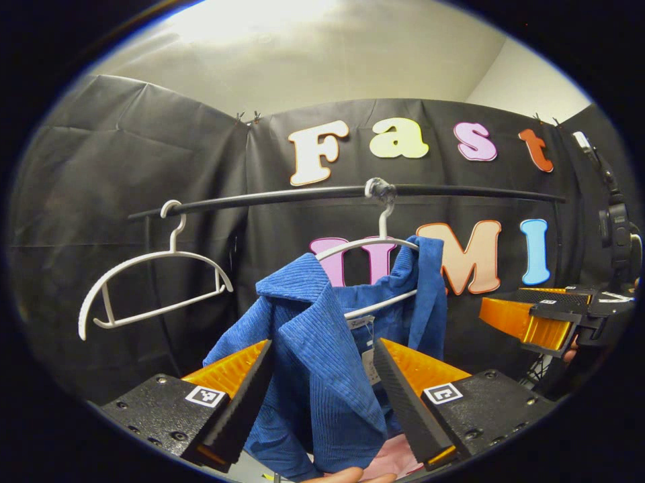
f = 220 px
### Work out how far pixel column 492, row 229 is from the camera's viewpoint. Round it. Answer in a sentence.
In this image, the depth of pixel column 492, row 229 is roughly 56 cm.

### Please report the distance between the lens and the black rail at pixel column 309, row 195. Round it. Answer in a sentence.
Relative to the camera, the black rail at pixel column 309, row 195 sits at a depth of 27 cm.

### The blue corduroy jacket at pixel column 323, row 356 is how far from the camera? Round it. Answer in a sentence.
The camera is separated from the blue corduroy jacket at pixel column 323, row 356 by 12 cm.

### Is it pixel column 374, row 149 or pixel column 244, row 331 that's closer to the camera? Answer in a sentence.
Between pixel column 244, row 331 and pixel column 374, row 149, the nearer to the camera turns out to be pixel column 244, row 331.

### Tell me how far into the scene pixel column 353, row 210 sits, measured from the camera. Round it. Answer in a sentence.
The estimated depth of pixel column 353, row 210 from the camera is 75 cm.

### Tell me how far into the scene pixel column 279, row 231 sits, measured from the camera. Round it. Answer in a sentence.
Pixel column 279, row 231 appears at a camera distance of 83 cm.

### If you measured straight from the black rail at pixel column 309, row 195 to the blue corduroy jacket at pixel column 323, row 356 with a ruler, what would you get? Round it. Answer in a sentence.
Going straight from the black rail at pixel column 309, row 195 to the blue corduroy jacket at pixel column 323, row 356 covers 21 cm.

